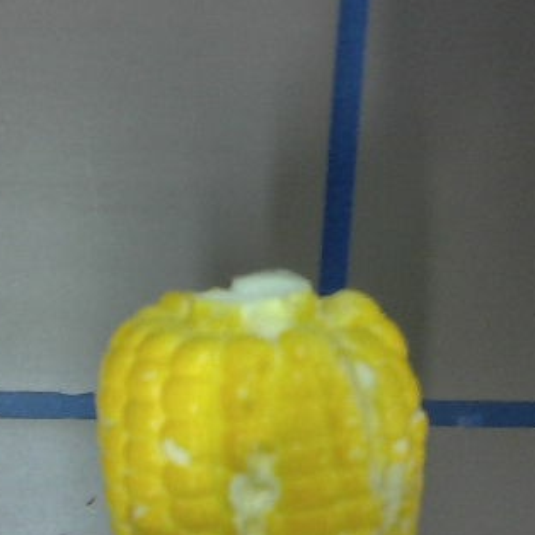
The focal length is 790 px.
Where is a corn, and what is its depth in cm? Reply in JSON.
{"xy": [263, 423], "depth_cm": 10.6}
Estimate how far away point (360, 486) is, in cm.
10.9
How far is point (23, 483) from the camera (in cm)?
29.0
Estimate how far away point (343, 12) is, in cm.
26.0
